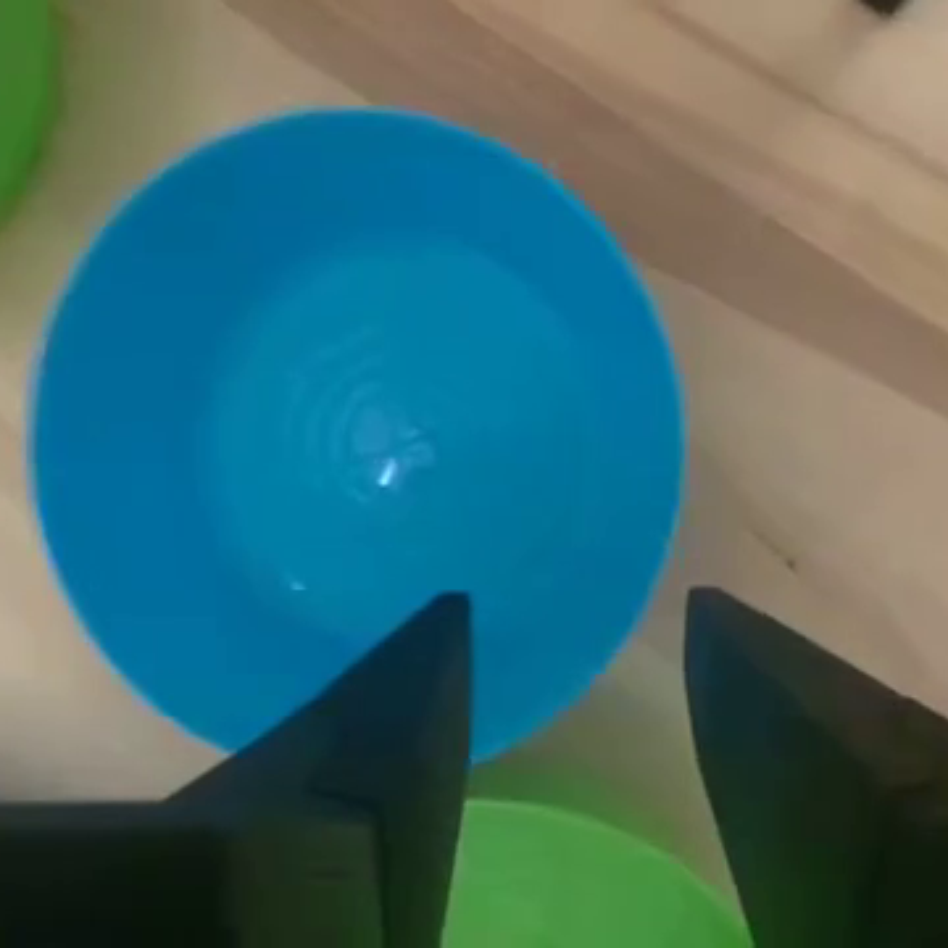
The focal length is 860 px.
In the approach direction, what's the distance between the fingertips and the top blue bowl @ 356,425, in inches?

4

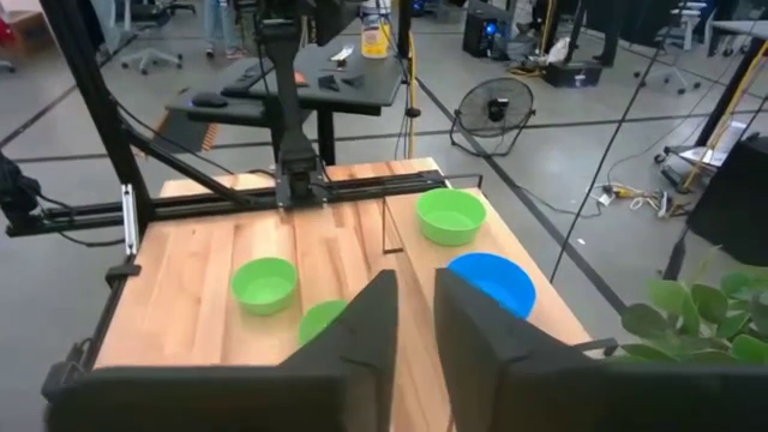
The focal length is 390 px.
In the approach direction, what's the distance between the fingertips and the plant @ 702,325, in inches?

5

